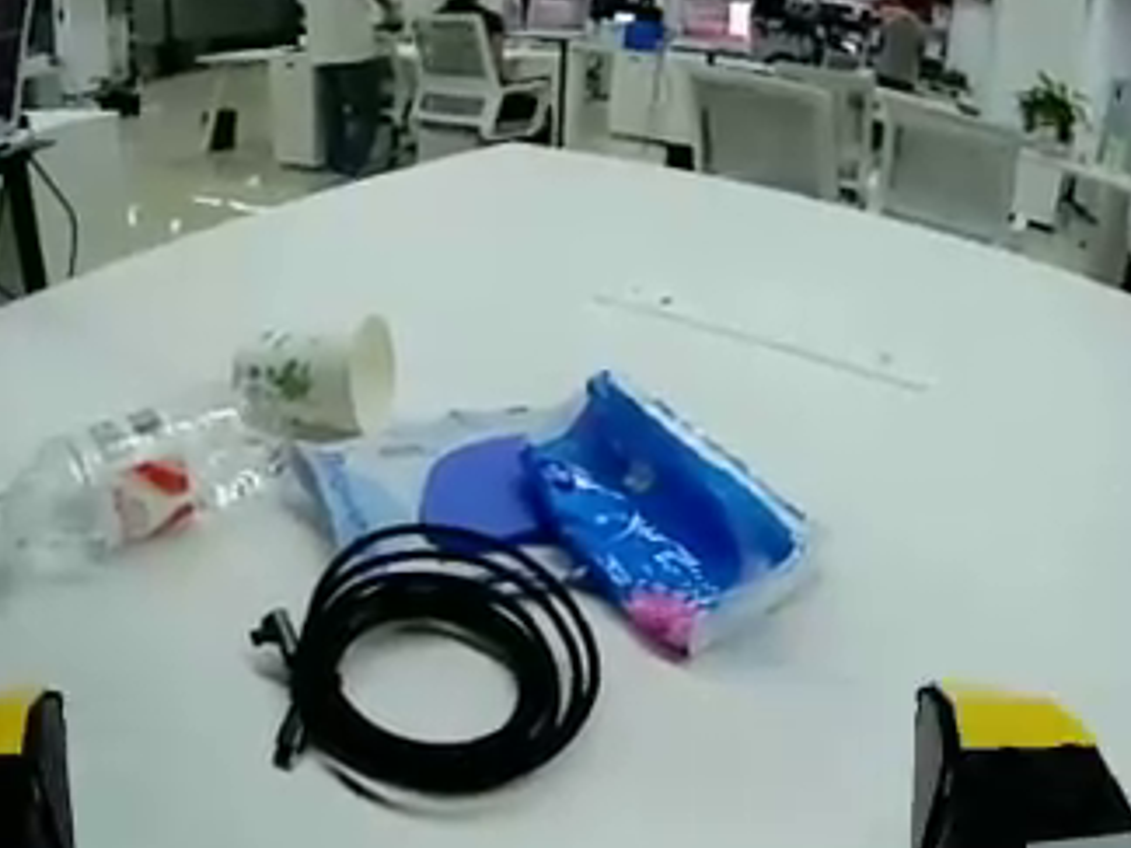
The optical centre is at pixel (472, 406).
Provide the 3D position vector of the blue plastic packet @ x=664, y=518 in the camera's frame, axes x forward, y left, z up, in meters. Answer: (0.331, -0.084, -0.061)
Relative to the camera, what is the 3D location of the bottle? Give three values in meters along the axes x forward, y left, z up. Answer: (0.324, 0.172, -0.047)
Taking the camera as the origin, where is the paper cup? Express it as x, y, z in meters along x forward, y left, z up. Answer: (0.404, 0.096, 0.002)
